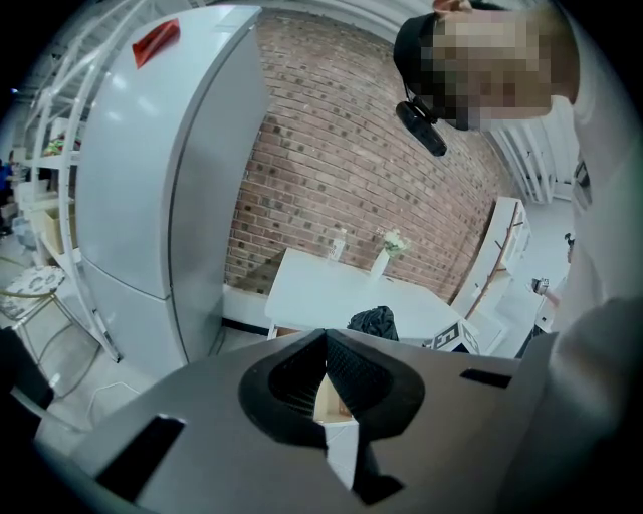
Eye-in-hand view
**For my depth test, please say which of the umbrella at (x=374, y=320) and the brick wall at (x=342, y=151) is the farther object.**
the brick wall

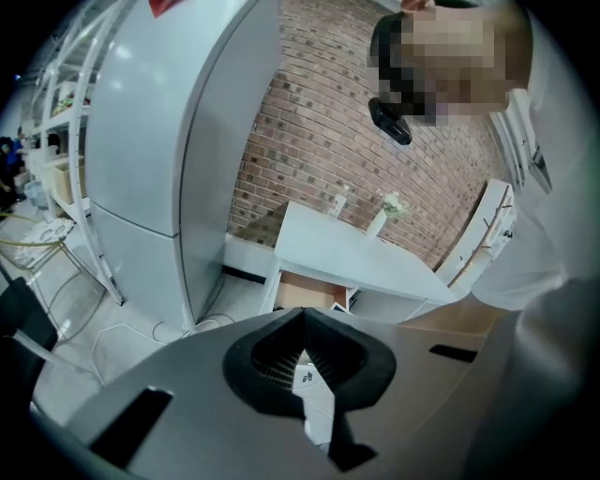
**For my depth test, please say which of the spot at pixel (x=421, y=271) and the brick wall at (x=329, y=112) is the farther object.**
the spot at pixel (x=421, y=271)

